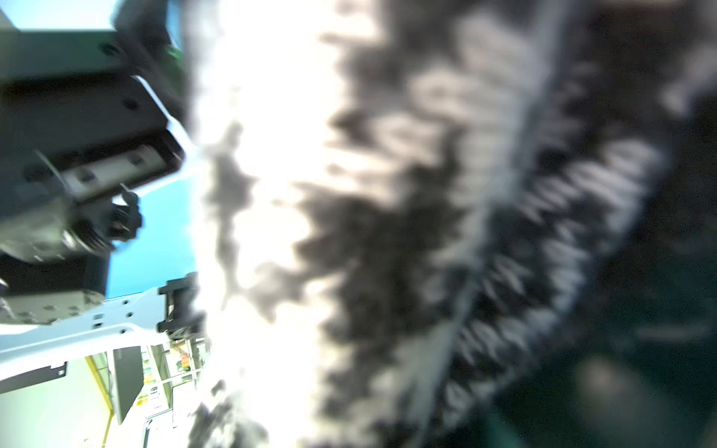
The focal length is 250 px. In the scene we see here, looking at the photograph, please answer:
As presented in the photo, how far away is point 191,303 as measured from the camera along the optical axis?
0.35 m

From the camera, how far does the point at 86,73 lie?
0.352ft

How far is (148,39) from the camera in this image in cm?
10.8

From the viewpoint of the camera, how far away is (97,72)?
11.0 centimetres

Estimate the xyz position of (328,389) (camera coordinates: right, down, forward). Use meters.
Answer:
(-0.007, 0.039, 0.061)

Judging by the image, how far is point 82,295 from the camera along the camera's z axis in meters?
0.18

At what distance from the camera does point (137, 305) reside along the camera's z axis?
1.056 feet

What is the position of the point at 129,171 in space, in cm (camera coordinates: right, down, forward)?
(-11.4, -2.1, 12.6)

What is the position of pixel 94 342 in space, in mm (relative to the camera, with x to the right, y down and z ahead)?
(-316, 142, 302)

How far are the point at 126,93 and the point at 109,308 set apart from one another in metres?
0.32

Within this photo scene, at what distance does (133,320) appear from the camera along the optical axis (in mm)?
314

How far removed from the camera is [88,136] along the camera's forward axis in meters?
0.10

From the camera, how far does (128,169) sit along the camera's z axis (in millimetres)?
125

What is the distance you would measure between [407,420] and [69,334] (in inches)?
16.52

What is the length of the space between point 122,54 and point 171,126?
32mm
